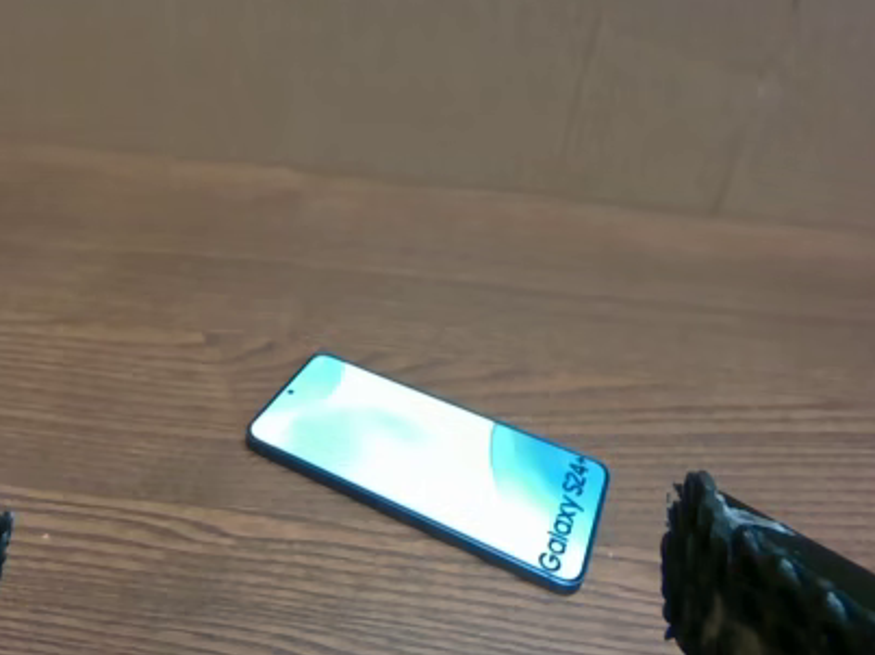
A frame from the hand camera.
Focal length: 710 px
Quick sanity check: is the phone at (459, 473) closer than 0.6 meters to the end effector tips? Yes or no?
Yes
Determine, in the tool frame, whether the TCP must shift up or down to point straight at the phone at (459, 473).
Down
